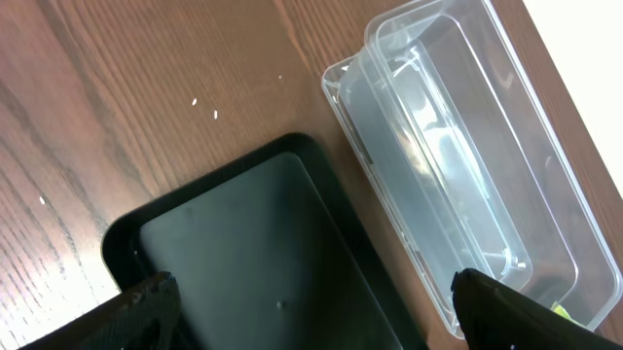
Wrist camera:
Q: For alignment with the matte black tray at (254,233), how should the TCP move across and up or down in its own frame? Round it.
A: left by 5 cm, then down by 10 cm
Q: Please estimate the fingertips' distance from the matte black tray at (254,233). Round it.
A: 21 cm
